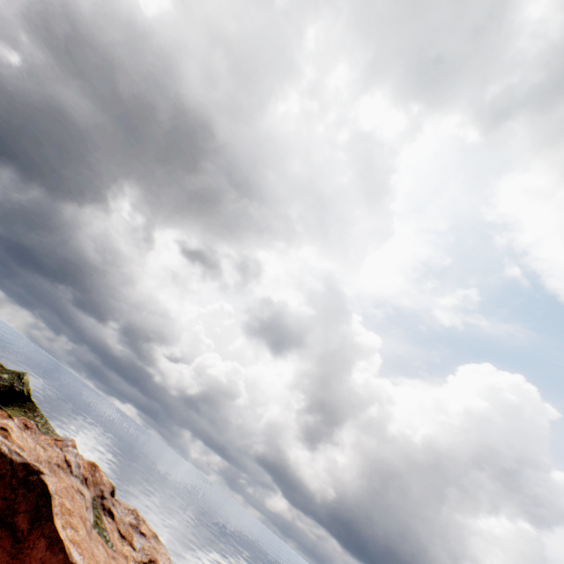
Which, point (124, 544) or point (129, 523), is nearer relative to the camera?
point (124, 544)

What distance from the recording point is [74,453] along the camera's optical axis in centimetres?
3509

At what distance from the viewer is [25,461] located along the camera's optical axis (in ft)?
81.7

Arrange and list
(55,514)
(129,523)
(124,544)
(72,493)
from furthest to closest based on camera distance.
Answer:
(129,523)
(124,544)
(72,493)
(55,514)

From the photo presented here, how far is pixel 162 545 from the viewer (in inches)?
1716

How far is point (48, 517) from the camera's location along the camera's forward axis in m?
23.1

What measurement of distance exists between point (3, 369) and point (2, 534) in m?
31.6

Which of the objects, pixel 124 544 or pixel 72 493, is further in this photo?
pixel 124 544

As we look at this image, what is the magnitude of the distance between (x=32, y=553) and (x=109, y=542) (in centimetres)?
1710

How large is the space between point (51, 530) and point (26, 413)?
80.5 ft

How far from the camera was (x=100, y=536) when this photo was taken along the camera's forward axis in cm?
3400

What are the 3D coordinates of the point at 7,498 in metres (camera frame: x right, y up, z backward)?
(-22.37, -17.63, -22.98)

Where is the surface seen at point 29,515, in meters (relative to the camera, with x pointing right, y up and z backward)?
(-20.38, -18.82, -22.77)

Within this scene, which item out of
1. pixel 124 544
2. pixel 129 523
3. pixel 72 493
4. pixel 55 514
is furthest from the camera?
pixel 129 523

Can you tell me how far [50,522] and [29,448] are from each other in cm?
975

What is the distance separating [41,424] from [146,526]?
72.3 feet

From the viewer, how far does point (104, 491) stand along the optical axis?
3856 cm

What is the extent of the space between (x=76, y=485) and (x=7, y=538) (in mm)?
12478

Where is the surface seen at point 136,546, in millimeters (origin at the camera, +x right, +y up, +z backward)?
(-19993, -36301, -38656)

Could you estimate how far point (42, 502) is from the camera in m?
23.4

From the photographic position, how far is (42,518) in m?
23.0

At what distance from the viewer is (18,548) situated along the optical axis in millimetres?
21453

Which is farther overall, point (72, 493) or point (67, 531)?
point (72, 493)
